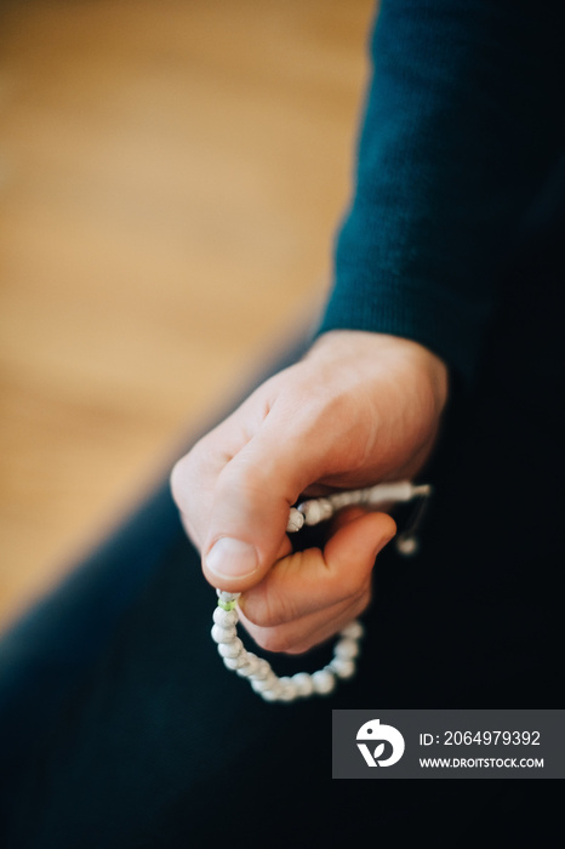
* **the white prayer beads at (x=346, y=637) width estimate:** 8cm
